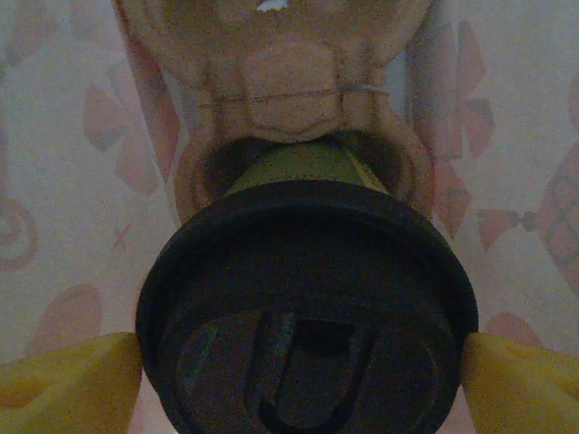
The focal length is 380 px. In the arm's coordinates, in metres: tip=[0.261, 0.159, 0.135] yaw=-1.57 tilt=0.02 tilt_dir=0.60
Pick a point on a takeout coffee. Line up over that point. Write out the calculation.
Takeout coffee: pixel (306, 318)
Spot straight below the gripper: (301, 351)
Gap right in the image: about 0.001 m
Gap up in the image: about 0.018 m
Image right, in the arm's axes = (cos(yaw), sin(yaw)) = (cos(-1.57), sin(-1.57)) = (0.001, -1.000)
Image up, in the arm's axes = (-sin(yaw), cos(yaw)) = (1.000, 0.001)
Move = gap right * image right + gap up * image up = 0.001 * (0.001, -1.000) + 0.018 * (1.000, 0.001) = (0.018, -0.001) m
New position = tip + move = (0.261, 0.159) + (0.018, -0.001) = (0.279, 0.158) m
Length of the move = sqrt(0.018^2 + (-0.001)^2) = 0.018 m
Lined up already (within 0.02 m)? 0.018 < 0.02, so yes
